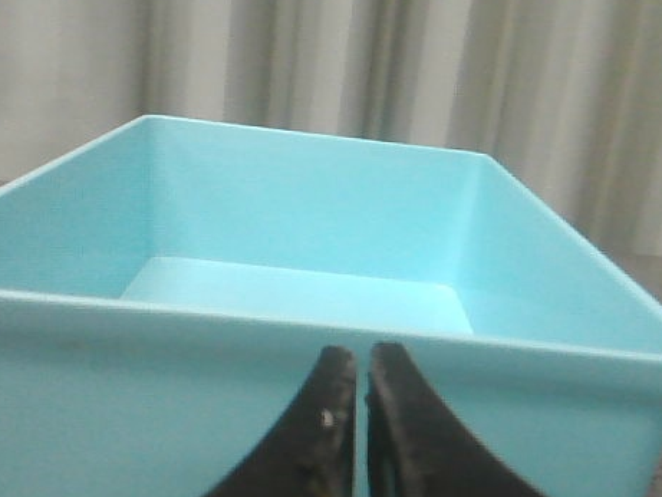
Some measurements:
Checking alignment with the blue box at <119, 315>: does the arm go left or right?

Easy: left.

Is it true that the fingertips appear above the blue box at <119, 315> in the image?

No.

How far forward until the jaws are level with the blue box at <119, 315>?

7 cm forward.

